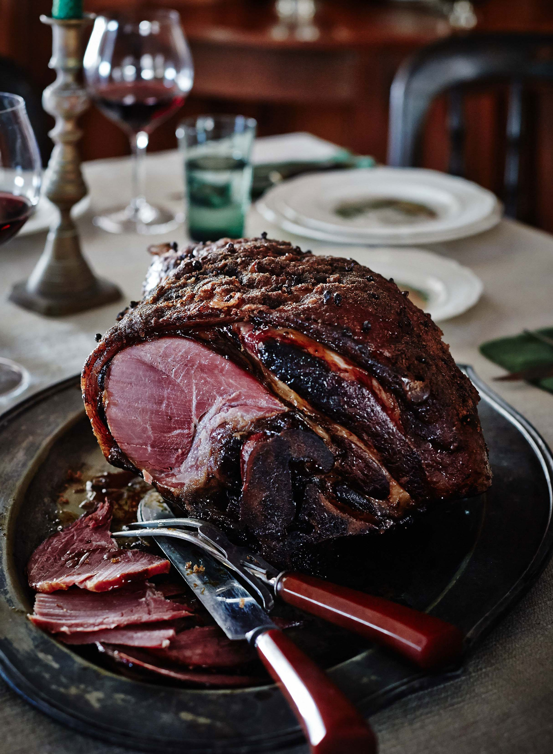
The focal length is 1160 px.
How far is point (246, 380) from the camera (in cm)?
71.2
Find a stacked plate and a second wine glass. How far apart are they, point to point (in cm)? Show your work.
Stacked plate: at (381, 206), depth ~ 122.0 cm
Second wine glass: at (139, 96), depth ~ 114.7 cm
Difference in the image plane ~ 26.6 cm
Depth difference = 122.0 - 114.7 = 7.3 cm
Total distance = sqrt(difference in the image plane**2 + depth difference**2) = sqrt(26.6**2 + 7.3**2) = 27.6 cm
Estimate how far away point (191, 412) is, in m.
0.739
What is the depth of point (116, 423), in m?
0.761
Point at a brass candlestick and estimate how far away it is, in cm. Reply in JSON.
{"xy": [64, 190], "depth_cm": 98.0}
